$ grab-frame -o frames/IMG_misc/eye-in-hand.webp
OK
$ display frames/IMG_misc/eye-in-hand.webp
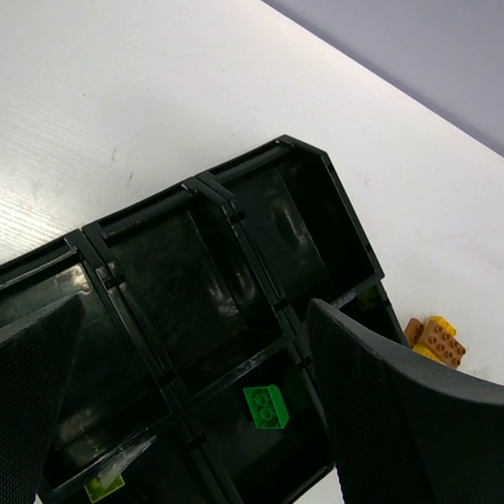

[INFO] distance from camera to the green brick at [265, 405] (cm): 42.8
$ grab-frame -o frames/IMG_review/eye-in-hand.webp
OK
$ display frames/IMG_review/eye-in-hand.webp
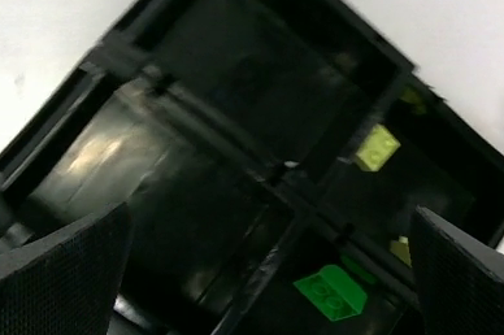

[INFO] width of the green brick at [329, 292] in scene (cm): 4.8
